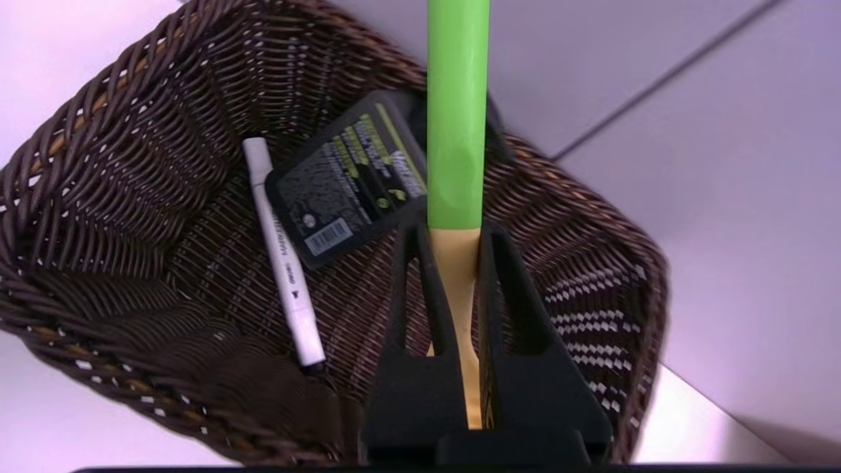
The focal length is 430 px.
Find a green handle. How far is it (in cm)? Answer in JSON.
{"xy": [448, 175], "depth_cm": 12.2}
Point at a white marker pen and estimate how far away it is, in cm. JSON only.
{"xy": [287, 268], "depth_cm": 25.7}
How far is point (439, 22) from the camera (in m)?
0.110
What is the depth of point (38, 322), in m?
0.148
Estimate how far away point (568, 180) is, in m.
0.247
